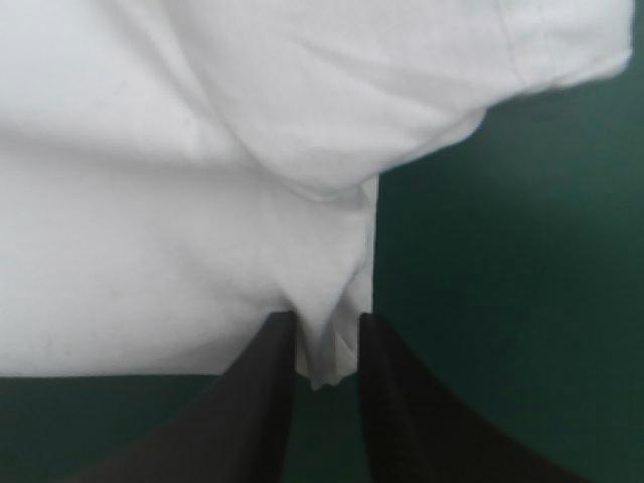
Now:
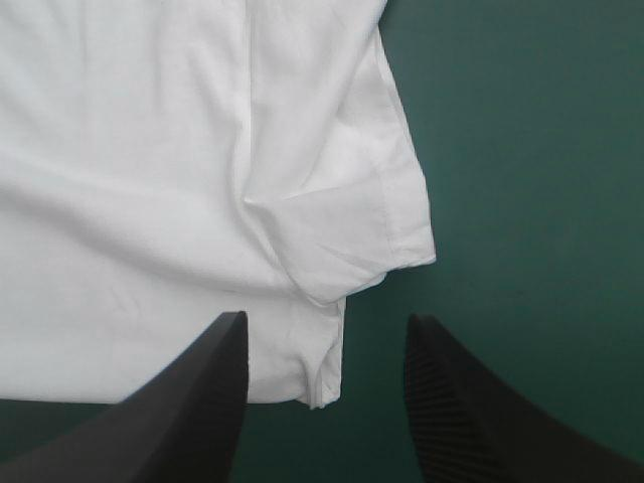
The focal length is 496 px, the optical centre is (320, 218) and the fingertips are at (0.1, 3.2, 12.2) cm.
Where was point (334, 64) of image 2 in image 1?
out of view
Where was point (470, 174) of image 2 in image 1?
out of view
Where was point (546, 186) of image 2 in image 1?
out of view
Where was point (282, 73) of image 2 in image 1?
out of view
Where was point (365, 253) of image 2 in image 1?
[430, 55]
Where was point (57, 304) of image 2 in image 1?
out of view
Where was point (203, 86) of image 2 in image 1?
out of view
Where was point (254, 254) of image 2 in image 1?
[152, 84]
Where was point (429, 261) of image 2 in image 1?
[615, 68]
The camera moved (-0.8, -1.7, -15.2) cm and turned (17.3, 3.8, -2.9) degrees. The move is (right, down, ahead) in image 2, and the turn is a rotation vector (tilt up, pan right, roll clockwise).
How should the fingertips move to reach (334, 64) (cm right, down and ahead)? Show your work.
Same point in image 1: out of view, so can't triangulate
Depth by eye ≈ 25.7 cm
Right of the camera = (x - centre x) · depth / focal length = (334 - 320) · 25.7 / 496 = 0.7 cm
Down from the camera = (y - centre y) · depth / focal length = (64 - 218) · 25.7 / 496 = -8.0 cm
From the fingertips = (right, down, depth) - fingertips = (0.7, -8.0, 25.7) - (0.1, 3.2, 12.2) = (0.6, -11.2, 13.5) cm
Between the fingers? no
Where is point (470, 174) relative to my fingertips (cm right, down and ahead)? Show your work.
Same point in image 1: out of view, so can't triangulate
Depth by eye ≈ 26.6 cm
Right of the camera = (x - centre x) · depth / focal length = (470 - 320) · 26.6 / 496 = 8.0 cm
Down from the camera = (y - centre y) · depth / focal length = (174 - 218) · 26.6 / 496 = -2.4 cm
From the fingertips = (right, down, depth) - fingertips = (8.0, -2.4, 26.6) - (0.1, 3.2, 12.2) = (7.9, -5.6, 14.4) cm
Between the fingers? no
